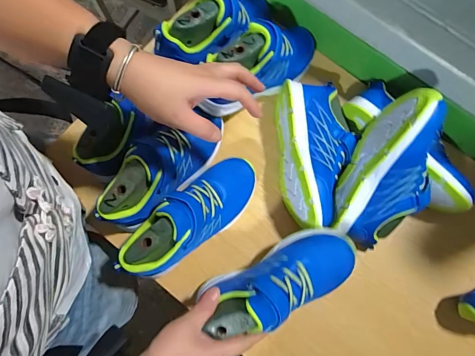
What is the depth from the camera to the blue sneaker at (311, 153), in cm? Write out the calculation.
Edges: (311, 84), (322, 227)
Actual size across the view: about 21.8 cm
Size in the image = sqrt((322 - 311)^2 + (227 - 84)^2) = 143 px
Focal length: about 330 px
Depth = focal length * actual size / size in the image = 330 * 21.8 / 143 = 50.3 cm
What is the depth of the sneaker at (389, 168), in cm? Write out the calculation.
Edges: (434, 88), (357, 245)
Actual size across the view: about 23.7 cm
Size in the image = sqrt((434 - 357)^2 + (245 - 88)^2) = 175 px
Depth = focal length * actual size / size in the image = 330 * 23.7 / 175 = 44.7 cm
